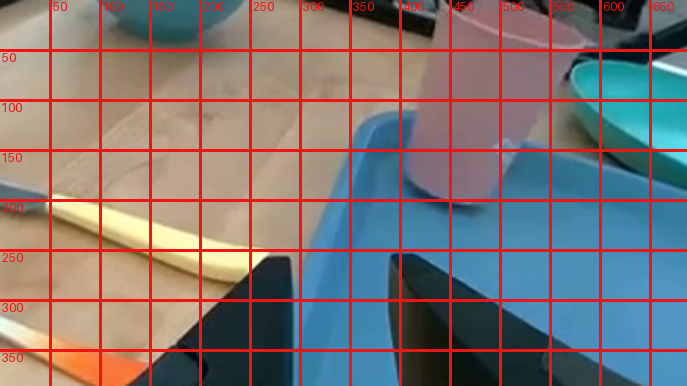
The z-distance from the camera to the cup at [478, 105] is 390 mm.
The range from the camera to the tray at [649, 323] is 393 mm.
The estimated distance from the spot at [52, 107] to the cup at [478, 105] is 253 mm.
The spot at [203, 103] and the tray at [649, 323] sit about 299 mm from each other.
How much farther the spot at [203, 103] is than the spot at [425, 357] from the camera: 376 mm.
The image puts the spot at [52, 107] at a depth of 405 mm.
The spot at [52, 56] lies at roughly 465 mm from the camera.
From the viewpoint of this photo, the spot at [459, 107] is 393 mm away.
